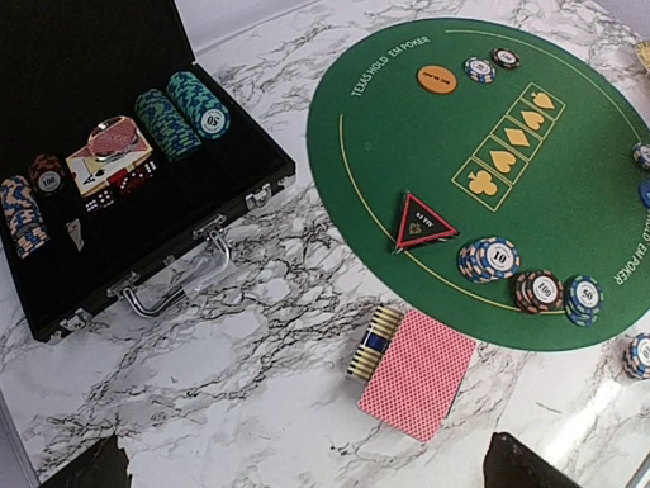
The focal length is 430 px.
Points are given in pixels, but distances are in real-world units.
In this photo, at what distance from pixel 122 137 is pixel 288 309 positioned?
259 mm

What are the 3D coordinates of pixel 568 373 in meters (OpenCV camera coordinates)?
(0.226, 0.118, 0.340)

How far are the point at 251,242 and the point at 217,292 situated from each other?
0.187 ft

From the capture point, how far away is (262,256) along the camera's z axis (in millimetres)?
392

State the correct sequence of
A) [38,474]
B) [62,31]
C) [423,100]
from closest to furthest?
[38,474]
[62,31]
[423,100]

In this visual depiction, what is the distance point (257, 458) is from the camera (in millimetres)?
313

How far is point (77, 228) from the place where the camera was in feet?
1.28

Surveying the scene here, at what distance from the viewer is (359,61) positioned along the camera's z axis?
20.17 inches

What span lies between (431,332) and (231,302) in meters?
0.17

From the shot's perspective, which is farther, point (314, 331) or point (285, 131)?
point (285, 131)

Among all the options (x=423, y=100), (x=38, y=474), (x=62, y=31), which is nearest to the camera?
(x=38, y=474)

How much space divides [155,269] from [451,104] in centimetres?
37.7

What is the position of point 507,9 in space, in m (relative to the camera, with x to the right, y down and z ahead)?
(0.307, -0.385, 0.593)

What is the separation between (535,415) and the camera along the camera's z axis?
1.065 ft

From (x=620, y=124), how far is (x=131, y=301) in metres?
0.63

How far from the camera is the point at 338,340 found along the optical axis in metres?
0.36

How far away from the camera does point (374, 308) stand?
37.0 cm

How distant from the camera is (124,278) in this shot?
1.156 feet

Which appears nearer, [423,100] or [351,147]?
[351,147]

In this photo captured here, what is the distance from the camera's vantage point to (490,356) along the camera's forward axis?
349 mm

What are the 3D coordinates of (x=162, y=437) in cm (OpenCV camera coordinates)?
(-13.5, 16.4, 31.7)

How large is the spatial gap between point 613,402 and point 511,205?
0.22 metres
